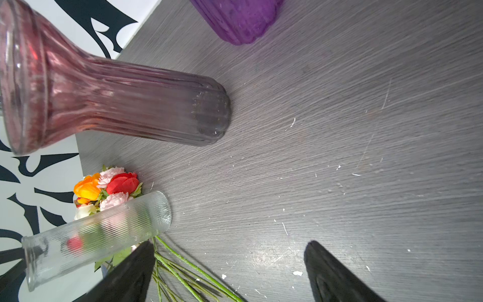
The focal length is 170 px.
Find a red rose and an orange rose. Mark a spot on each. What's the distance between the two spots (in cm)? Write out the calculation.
Red rose: pixel (124, 183), depth ≈ 40.2 cm
Orange rose: pixel (86, 190), depth ≈ 41.7 cm
Offset in the image plane ≈ 10.7 cm
Depth offset = 41.7 − 40.2 = 1.5 cm
Total distance = √(offset in the image plane² + depth offset²) = √(10.7² + 1.5²) = 10.8 cm
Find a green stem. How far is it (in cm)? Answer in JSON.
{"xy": [208, 277], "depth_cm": 31.6}
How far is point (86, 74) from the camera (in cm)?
12.2
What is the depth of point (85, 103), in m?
0.12
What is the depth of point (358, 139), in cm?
18.4
